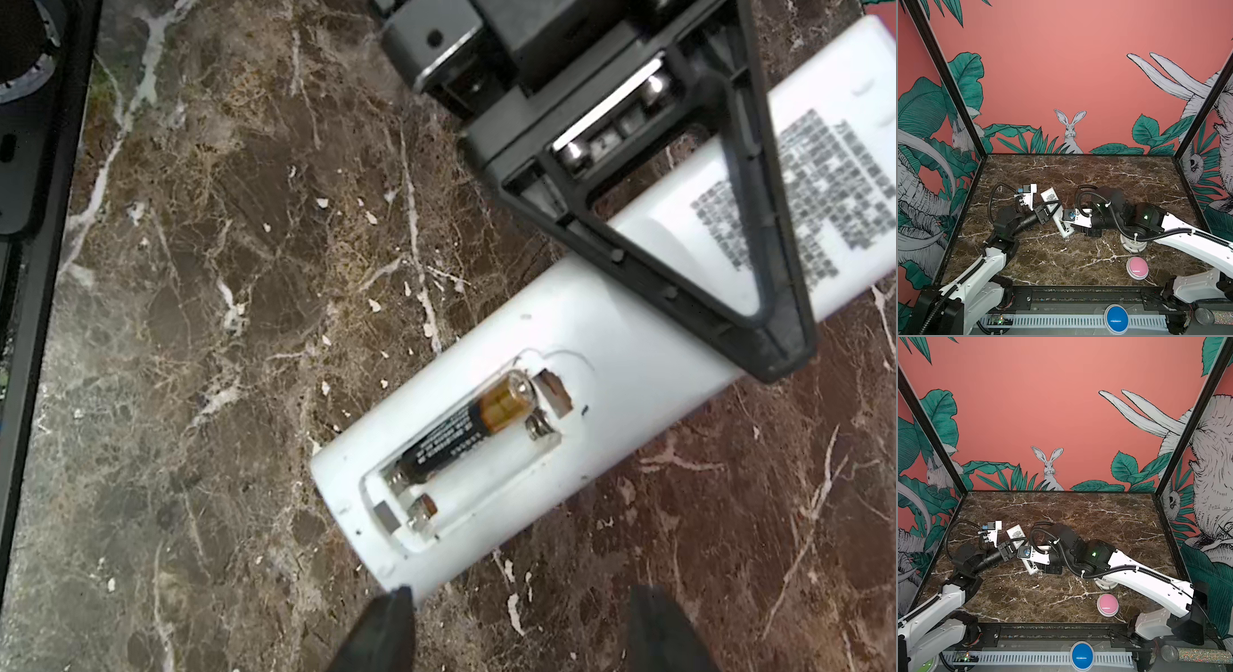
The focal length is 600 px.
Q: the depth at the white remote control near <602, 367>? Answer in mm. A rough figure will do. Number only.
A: 148
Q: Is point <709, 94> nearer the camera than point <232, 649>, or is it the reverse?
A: point <709, 94>
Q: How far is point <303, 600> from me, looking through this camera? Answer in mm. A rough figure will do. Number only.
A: 336
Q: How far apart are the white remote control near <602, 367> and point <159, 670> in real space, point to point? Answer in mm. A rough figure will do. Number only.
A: 277
